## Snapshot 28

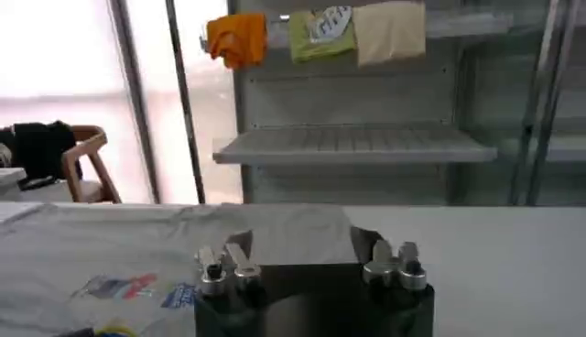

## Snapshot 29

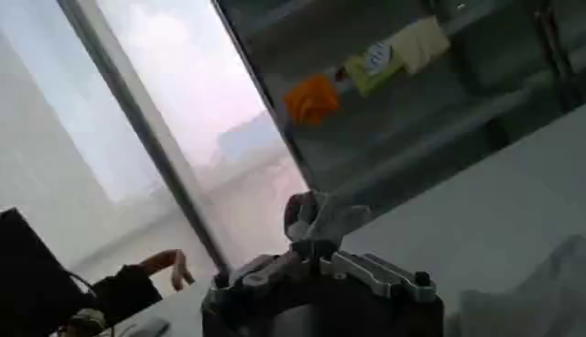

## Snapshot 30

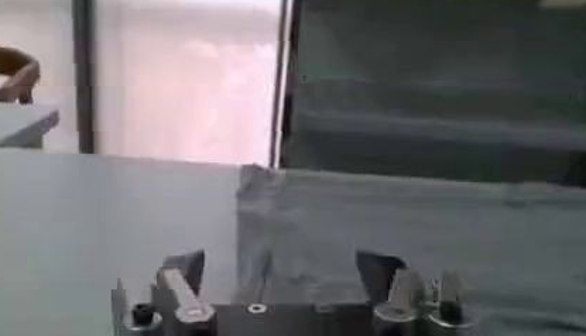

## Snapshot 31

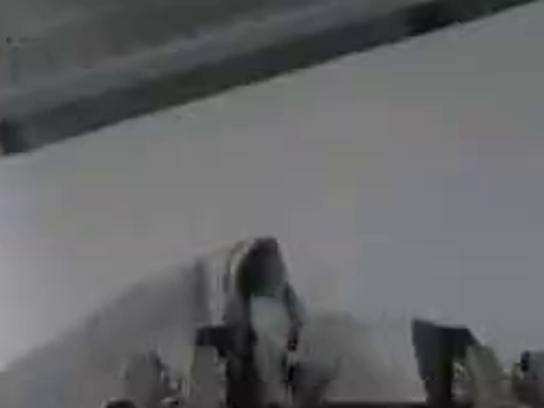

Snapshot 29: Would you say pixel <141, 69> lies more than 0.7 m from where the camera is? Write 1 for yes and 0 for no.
1
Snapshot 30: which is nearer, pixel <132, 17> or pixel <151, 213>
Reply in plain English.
It's pixel <151, 213>.
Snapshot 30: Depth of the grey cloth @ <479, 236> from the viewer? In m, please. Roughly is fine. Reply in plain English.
It's about 0.43 m away.
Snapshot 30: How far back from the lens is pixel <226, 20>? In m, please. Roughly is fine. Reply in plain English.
Its depth is about 1.54 m.
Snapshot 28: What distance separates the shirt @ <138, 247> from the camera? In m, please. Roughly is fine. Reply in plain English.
I'd estimate 0.37 m.
